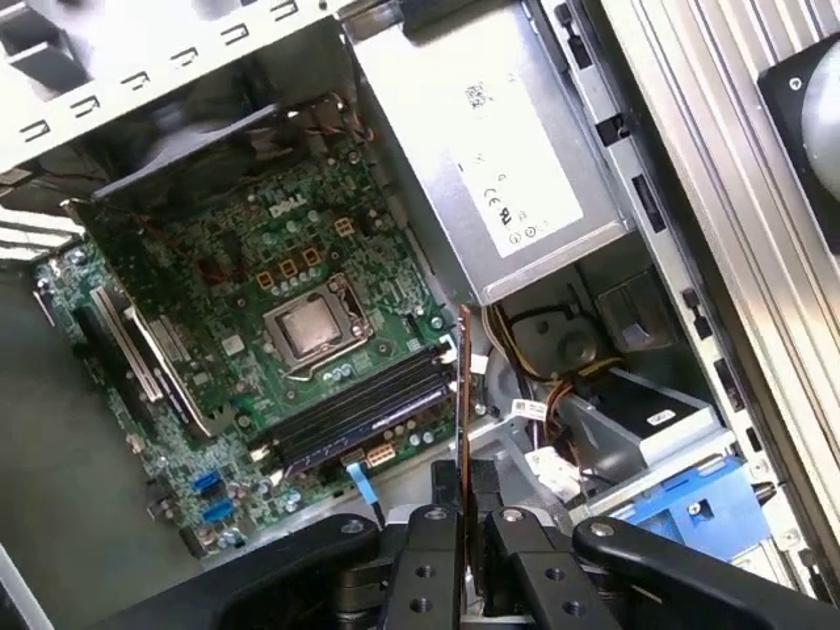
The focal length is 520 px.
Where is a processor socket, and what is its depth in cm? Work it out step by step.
Position in the image: (322, 324)
Opposite edges: (276, 349), (359, 303)
Size in pixels = √((359 - 276)² + (349 - 303)²) = 95 px
Physical size ≈ 6.7 cm
Depth = focal length · physical size / size in pixels = 520 · 6.7 / 95 = 36.7 cm
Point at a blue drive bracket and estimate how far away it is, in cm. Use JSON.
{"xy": [704, 508], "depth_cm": 24.3}
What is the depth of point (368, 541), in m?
0.11
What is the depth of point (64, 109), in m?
0.20
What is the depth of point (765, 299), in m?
0.41
